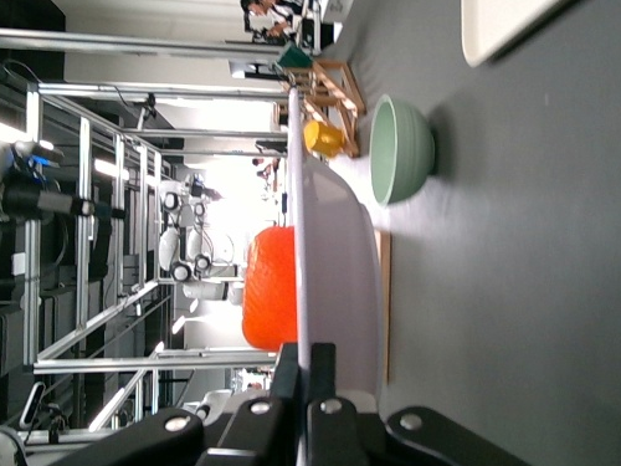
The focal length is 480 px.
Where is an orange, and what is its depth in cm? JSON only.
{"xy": [270, 286], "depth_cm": 22.0}
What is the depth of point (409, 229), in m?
0.655
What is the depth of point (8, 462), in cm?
83.7
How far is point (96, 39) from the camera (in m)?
1.411
